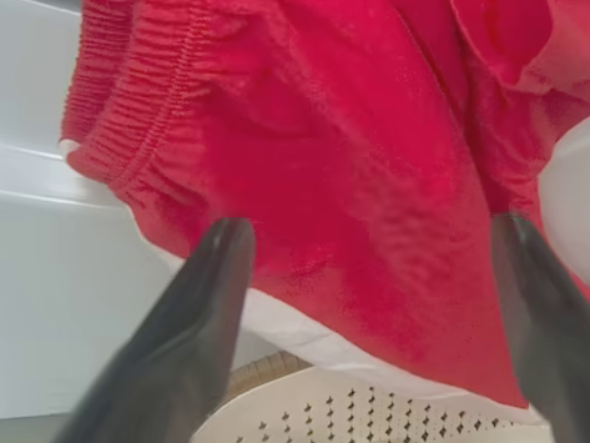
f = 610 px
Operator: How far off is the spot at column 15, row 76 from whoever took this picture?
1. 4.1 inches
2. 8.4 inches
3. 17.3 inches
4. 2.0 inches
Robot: 2. 8.4 inches
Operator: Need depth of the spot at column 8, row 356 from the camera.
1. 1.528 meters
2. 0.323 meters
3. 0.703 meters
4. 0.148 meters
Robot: 2. 0.323 meters
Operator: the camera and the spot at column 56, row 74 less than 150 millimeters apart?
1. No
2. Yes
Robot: 1. No
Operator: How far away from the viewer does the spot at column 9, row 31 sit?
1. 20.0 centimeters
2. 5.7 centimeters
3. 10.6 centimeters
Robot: 1. 20.0 centimeters
